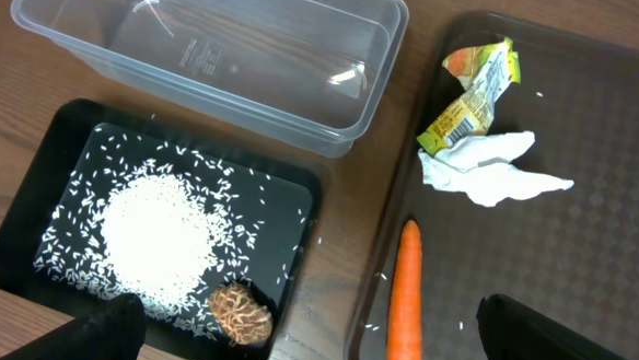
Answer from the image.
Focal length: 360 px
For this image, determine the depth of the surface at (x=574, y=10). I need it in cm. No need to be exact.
That's 40 centimeters.
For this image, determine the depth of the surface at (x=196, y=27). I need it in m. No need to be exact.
I'd estimate 0.40 meters.
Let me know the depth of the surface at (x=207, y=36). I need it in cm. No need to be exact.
Approximately 40 centimeters.
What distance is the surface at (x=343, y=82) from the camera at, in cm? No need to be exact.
38 centimeters.
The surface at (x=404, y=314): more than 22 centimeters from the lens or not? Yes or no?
Yes.
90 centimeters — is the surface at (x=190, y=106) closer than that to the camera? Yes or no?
Yes.
